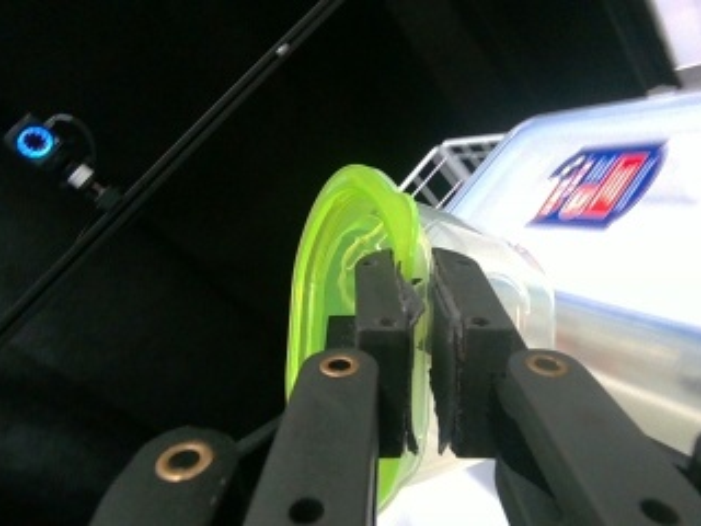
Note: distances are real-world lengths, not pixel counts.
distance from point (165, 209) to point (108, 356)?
37.1 cm
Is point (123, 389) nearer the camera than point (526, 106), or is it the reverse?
Point (123, 389)
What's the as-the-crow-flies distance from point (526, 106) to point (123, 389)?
139.3 cm
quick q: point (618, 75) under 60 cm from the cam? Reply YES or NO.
NO
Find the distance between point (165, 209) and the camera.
115.4 cm
